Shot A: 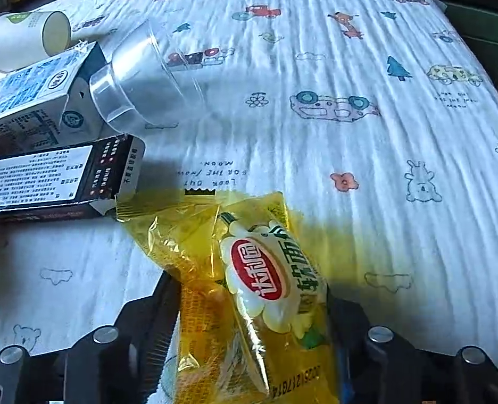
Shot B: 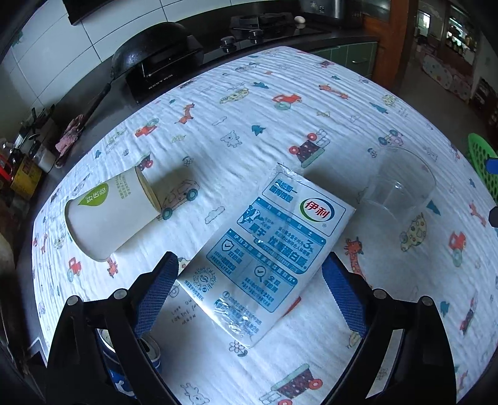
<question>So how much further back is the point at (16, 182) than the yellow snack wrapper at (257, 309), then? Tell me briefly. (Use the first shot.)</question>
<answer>It's 7.4 centimetres deeper.</answer>
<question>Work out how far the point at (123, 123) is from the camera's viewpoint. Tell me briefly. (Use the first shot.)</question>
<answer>Looks like 17.2 centimetres.</answer>
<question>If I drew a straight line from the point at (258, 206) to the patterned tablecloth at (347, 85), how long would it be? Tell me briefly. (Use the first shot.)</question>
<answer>Best guess: 12.8 centimetres.</answer>
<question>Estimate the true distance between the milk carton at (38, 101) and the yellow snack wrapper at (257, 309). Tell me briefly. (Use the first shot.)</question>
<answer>That's roughly 17.1 centimetres.</answer>
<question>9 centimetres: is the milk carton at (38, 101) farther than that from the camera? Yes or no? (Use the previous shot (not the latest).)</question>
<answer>yes</answer>
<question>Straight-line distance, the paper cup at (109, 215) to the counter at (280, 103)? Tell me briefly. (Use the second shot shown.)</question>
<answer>Around 23.6 centimetres.</answer>
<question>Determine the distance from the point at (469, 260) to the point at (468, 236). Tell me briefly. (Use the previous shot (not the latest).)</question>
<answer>I'd say 1.2 centimetres.</answer>
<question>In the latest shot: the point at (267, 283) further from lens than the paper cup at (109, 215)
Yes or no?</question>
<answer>no</answer>
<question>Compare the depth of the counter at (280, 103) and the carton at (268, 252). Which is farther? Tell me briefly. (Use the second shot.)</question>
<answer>The counter.</answer>
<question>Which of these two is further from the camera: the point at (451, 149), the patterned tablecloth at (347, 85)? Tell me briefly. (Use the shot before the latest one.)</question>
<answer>I think the patterned tablecloth at (347, 85).</answer>
